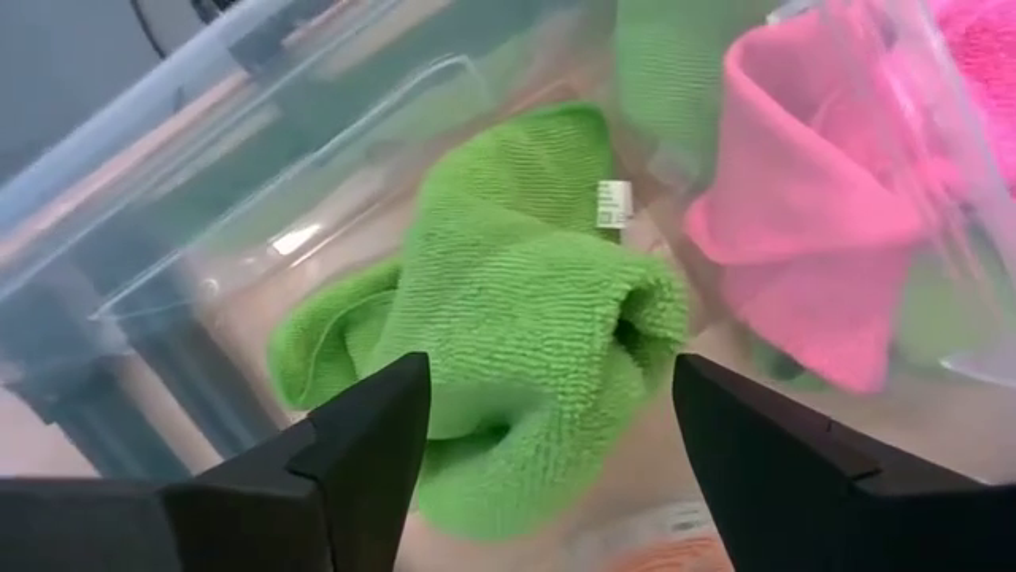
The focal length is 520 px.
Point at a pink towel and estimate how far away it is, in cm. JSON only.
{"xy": [810, 221], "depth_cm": 18.2}
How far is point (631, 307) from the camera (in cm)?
14.6
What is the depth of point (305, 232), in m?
0.234
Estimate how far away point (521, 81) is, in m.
0.222
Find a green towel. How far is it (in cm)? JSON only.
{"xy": [542, 312], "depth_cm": 14.4}
